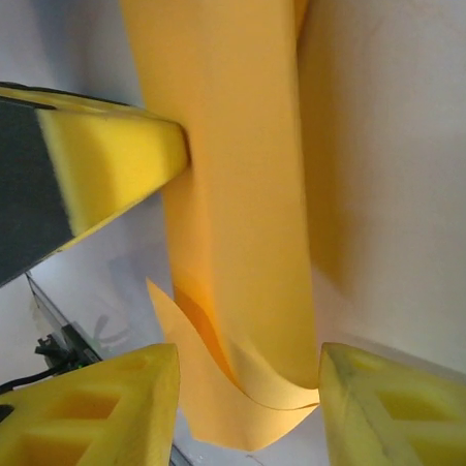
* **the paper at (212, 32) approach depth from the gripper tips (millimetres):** 23
